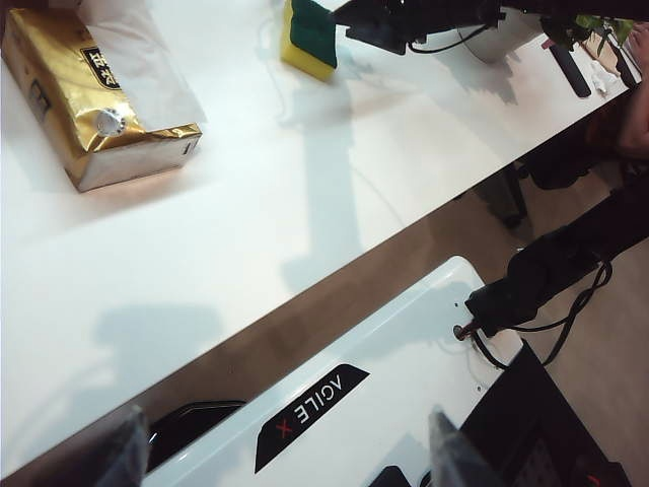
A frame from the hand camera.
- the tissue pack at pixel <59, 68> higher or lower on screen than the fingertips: higher
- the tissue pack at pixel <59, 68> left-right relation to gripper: left
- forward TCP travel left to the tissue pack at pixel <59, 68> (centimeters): 30.5
